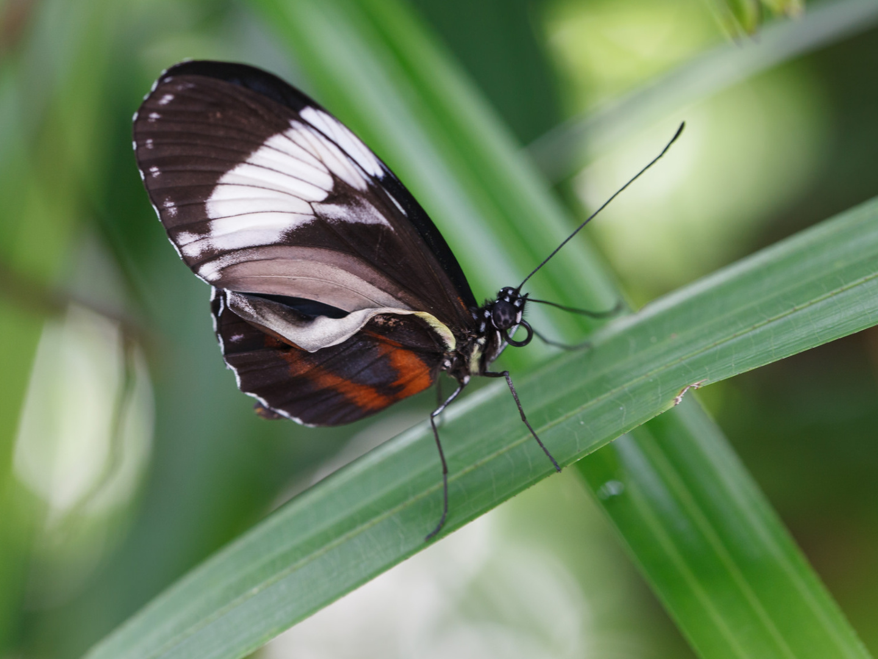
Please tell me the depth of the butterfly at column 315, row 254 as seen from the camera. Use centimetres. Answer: 7.6 cm
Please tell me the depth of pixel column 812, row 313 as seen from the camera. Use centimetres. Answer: 5.9 cm
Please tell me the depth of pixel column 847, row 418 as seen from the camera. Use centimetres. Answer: 10.3 cm
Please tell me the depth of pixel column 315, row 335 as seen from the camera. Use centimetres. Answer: 7.9 cm
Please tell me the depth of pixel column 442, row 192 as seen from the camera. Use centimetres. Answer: 8.2 cm
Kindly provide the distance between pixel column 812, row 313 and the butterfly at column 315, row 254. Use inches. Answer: 1.8 in
